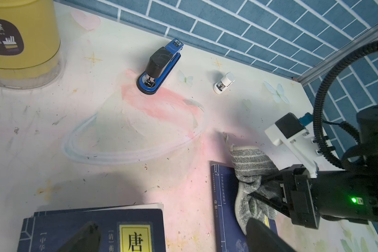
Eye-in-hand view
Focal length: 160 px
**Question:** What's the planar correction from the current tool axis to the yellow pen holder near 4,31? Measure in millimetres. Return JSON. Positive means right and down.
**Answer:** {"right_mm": -160, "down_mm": -101}

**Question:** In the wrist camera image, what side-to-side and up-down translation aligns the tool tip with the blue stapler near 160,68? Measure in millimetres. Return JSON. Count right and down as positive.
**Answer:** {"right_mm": -22, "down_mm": -59}

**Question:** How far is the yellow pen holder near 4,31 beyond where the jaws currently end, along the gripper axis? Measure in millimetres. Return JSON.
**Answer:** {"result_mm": 113}

